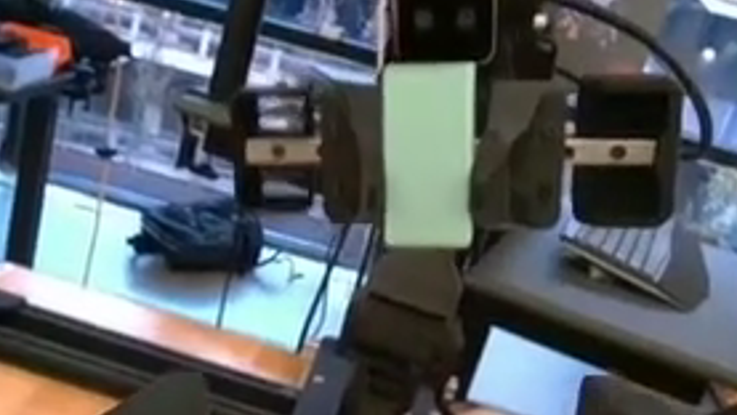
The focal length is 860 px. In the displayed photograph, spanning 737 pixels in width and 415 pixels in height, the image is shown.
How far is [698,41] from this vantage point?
3260 mm

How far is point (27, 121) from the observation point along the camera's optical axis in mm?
2152

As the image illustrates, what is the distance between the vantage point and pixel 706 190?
11.083 feet

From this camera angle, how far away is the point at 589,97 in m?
0.362

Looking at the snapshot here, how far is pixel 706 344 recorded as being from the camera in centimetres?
100.1

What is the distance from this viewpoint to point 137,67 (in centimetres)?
337.1

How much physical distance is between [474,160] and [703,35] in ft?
10.581

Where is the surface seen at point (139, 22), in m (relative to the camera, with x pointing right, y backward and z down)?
(-0.904, -3.375, -0.722)

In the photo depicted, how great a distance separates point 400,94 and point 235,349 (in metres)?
0.528

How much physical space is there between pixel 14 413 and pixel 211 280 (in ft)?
7.735

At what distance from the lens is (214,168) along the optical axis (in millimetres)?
1208

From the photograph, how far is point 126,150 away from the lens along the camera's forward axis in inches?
135.88

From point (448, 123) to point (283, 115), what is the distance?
10.2 centimetres

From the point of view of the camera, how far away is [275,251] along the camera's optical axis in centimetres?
328.4

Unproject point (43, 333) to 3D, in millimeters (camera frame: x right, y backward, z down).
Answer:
(-281, -720, 109)

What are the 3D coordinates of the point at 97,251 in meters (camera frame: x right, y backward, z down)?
(-0.936, -2.900, 0.152)

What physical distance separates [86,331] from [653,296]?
705mm
